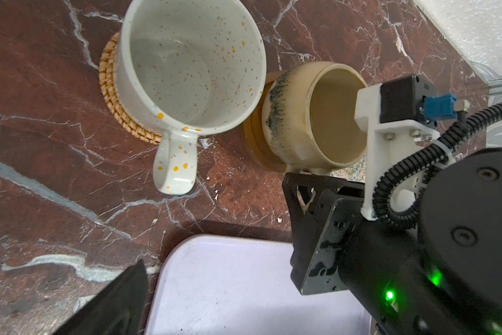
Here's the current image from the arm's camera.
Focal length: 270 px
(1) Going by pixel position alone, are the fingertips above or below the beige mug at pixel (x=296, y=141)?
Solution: In the frame, the fingertips are below the beige mug at pixel (x=296, y=141).
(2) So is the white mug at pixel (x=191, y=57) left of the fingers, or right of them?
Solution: Looks like left.
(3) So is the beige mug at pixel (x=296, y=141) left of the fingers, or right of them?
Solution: Looks like right.
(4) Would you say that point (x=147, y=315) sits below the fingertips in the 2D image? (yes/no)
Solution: Yes.
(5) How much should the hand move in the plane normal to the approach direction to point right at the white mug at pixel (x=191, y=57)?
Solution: It's 2.8in to the left and 1.3in up in the gripper's frame.
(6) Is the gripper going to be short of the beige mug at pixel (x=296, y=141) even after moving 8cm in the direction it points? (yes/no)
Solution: yes
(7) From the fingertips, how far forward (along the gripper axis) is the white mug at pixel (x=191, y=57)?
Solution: About 7.1in along the axis.
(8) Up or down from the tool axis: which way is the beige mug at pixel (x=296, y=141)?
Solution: To aim directly at the beige mug at pixel (x=296, y=141), the end effector must shift, in its own frame, down.
